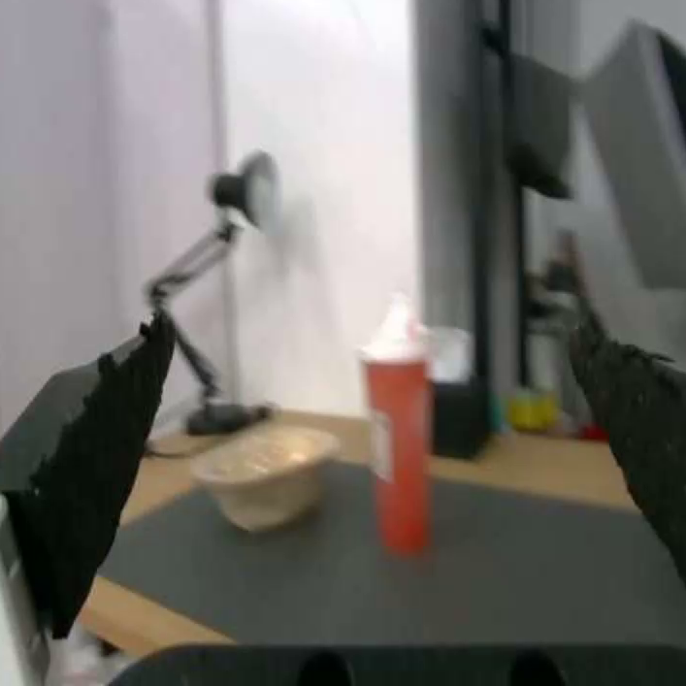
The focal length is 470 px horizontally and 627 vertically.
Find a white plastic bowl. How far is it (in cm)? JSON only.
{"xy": [270, 500], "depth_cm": 59.3}
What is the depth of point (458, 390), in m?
0.822
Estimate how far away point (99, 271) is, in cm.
134.0
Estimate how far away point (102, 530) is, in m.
0.092
